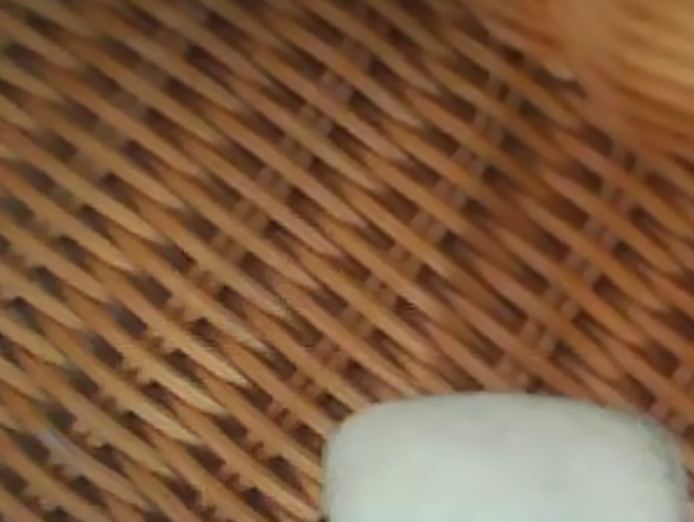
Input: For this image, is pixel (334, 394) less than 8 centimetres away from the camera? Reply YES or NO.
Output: NO
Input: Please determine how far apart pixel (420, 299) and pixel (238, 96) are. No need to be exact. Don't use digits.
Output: four centimetres
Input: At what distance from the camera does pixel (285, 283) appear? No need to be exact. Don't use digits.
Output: eighteen centimetres
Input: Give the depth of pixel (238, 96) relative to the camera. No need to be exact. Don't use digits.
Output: eighteen centimetres
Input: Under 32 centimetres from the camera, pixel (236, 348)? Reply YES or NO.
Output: YES
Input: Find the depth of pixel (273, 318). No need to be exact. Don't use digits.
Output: eighteen centimetres
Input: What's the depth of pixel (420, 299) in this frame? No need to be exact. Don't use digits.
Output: seventeen centimetres
